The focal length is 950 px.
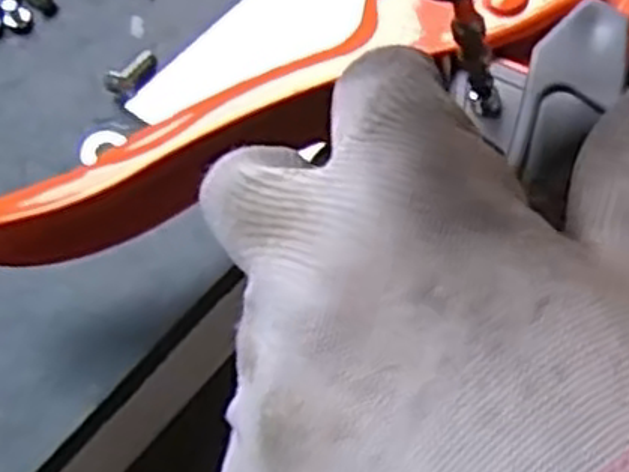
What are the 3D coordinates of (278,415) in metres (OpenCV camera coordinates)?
(-0.005, 0.027, 0.145)

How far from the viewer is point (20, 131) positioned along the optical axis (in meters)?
0.278

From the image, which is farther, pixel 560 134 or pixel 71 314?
pixel 71 314

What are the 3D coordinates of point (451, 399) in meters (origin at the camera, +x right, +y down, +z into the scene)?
(0.019, 0.022, 0.129)

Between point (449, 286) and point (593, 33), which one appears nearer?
point (449, 286)

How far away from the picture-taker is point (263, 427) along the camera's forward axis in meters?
0.147

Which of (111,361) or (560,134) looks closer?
(560,134)

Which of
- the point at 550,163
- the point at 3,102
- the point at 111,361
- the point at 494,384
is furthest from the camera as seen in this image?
the point at 3,102

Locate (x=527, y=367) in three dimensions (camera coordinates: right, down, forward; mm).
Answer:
(29, 18, 127)

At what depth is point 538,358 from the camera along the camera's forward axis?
0.128 m

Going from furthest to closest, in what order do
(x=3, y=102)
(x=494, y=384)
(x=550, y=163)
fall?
(x=3, y=102), (x=550, y=163), (x=494, y=384)

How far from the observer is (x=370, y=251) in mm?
141

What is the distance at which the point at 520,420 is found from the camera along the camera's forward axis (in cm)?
12.5

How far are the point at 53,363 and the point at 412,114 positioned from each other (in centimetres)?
12.7

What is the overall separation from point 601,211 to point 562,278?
0.040m

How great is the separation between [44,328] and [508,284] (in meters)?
0.149

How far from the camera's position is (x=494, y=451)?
4.96 inches

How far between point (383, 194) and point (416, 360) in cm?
2.7

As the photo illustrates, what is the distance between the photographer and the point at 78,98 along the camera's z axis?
280 mm

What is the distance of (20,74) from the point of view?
0.286m

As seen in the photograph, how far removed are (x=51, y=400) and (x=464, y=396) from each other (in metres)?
0.139

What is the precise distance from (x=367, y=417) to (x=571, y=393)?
0.029 meters

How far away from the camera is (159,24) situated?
29.1 centimetres
